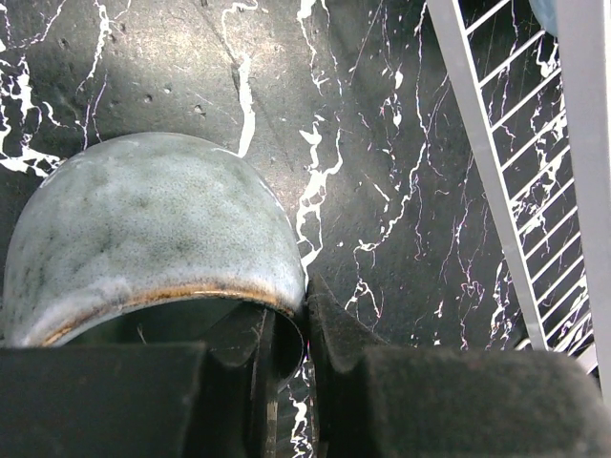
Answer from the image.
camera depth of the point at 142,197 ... 9.8 cm
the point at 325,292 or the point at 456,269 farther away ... The point at 456,269
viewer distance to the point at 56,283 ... 8.6 cm
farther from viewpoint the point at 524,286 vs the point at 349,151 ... The point at 524,286
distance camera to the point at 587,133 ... 13.2 cm
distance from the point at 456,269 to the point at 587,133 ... 17.6 cm
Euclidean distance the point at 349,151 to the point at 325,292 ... 11.8 cm
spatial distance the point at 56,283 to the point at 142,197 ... 2.9 cm
